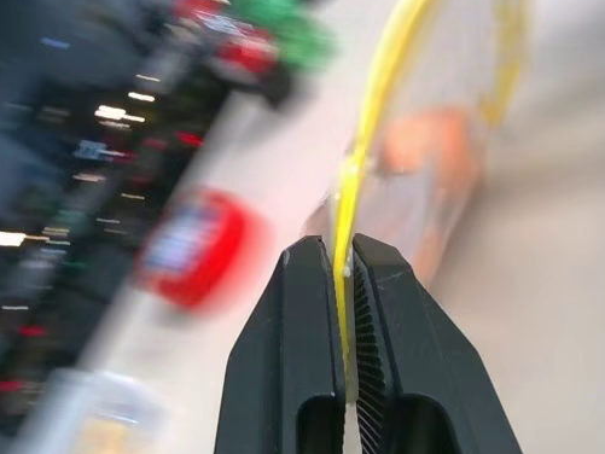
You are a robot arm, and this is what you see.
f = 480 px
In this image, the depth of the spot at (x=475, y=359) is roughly 2.7in.
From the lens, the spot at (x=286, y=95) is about 20.8in away.
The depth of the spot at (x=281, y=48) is 21.0in.
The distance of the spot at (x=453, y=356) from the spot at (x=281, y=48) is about 20.4in.
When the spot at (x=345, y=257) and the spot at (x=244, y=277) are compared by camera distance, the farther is the spot at (x=244, y=277).
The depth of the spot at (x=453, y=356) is 2.6in.
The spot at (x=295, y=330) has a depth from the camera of 2.7in.
